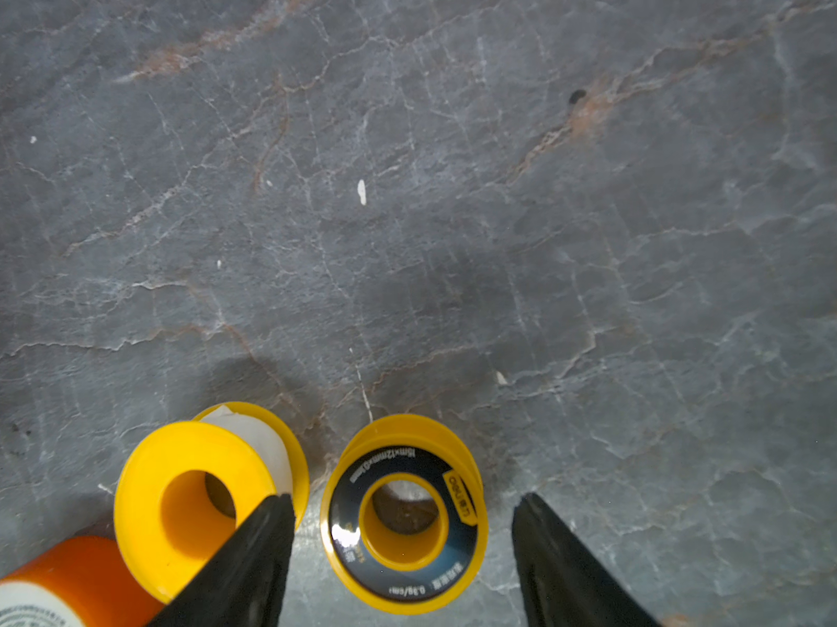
Please check if the fingers are aligned to the yellow black-faced spool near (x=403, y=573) within 2 cm.
Answer:
Nope
